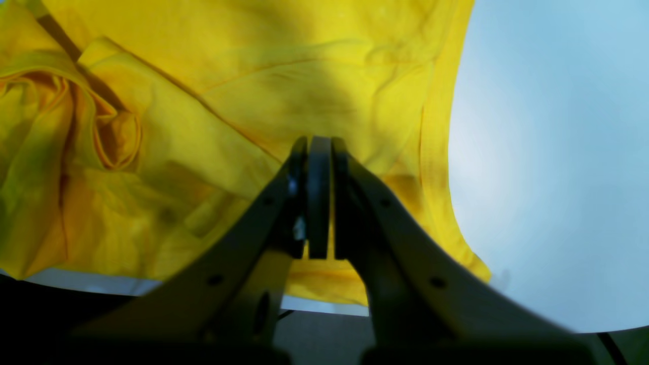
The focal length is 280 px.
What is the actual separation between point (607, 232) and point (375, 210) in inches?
7.10

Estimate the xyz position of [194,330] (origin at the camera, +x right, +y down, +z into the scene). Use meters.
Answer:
(-0.022, 0.025, 0.046)

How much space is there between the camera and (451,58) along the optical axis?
148 millimetres

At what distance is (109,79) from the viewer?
0.172m

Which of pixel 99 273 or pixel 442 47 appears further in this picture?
pixel 99 273

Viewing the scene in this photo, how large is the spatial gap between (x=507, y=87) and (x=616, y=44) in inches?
2.07

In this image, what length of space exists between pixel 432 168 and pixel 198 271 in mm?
145

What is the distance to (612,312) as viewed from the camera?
18.3cm

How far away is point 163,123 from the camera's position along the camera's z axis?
0.171 meters

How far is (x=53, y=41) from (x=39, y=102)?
4.0cm

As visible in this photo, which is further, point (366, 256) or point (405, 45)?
point (405, 45)

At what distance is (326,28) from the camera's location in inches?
5.98

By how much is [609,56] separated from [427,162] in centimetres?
10.4

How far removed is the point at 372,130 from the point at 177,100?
121mm

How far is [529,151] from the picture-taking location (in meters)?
0.159

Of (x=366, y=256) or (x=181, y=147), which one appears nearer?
(x=366, y=256)

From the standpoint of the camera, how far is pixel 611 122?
0.148 meters

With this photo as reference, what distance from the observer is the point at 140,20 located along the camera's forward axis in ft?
0.546

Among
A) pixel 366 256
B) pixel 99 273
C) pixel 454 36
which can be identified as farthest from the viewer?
pixel 99 273

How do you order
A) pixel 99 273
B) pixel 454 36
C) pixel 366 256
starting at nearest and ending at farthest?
pixel 366 256 → pixel 454 36 → pixel 99 273

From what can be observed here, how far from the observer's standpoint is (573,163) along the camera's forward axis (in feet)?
0.514

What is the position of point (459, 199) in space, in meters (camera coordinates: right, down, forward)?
(0.084, 0.010, 0.174)

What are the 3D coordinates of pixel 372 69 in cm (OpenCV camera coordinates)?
(2.6, -6.3, 15.4)
